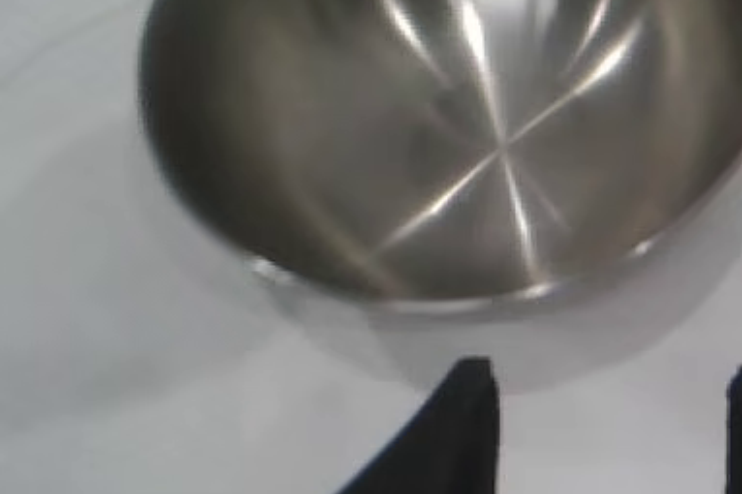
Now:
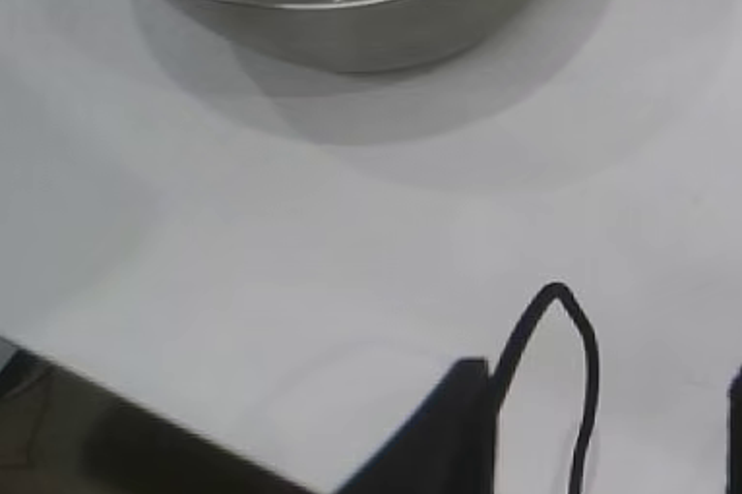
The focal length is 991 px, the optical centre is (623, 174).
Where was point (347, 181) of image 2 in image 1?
hidden
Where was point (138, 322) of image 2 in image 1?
out of view
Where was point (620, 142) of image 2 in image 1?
out of view
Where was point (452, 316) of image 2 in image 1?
out of view
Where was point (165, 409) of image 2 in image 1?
out of view
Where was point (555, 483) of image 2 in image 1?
out of view
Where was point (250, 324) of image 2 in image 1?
out of view
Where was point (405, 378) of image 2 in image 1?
out of view
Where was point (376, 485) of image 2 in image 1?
on the gripper
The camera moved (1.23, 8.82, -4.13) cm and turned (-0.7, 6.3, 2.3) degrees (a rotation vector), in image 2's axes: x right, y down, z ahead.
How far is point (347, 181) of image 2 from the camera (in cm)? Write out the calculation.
Match in image 1: hidden, so can't triangulate
Depth by eye: about 31.0 cm
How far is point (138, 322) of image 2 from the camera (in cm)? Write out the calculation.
Match in image 1: out of view, so can't triangulate
Depth by eye: about 28.4 cm
